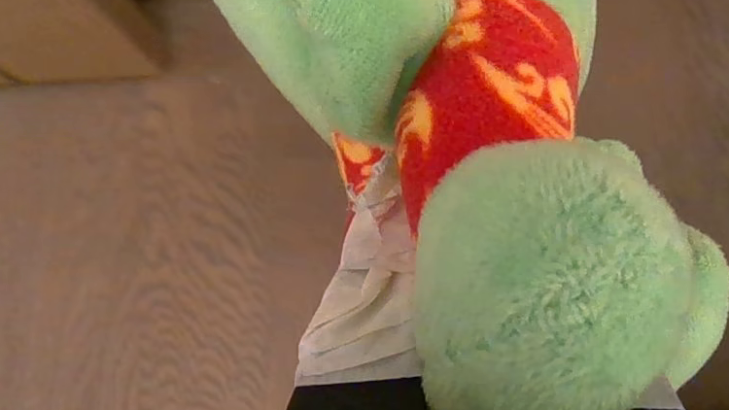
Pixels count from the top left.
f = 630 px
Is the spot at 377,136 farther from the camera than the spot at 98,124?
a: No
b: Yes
a
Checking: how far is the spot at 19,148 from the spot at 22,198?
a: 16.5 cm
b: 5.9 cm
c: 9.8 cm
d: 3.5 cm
b
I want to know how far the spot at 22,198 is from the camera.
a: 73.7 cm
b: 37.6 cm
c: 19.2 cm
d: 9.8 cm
a
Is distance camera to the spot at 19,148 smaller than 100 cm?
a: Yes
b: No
a
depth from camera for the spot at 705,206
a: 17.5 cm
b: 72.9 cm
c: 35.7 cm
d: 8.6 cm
b
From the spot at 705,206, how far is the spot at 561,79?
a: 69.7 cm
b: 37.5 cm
a
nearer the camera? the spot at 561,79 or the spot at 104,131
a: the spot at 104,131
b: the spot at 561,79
b
